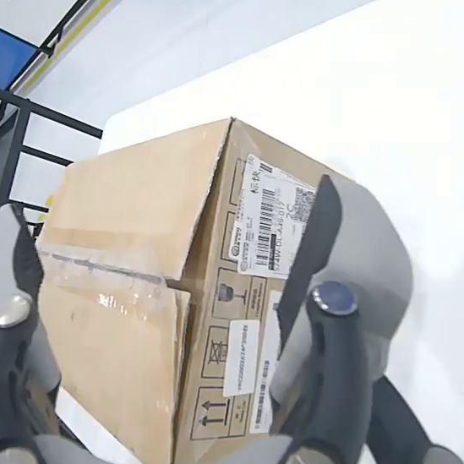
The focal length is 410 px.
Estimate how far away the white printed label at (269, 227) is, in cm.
30.2
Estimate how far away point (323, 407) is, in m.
0.066
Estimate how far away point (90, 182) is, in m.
0.438
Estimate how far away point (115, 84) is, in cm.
232.1
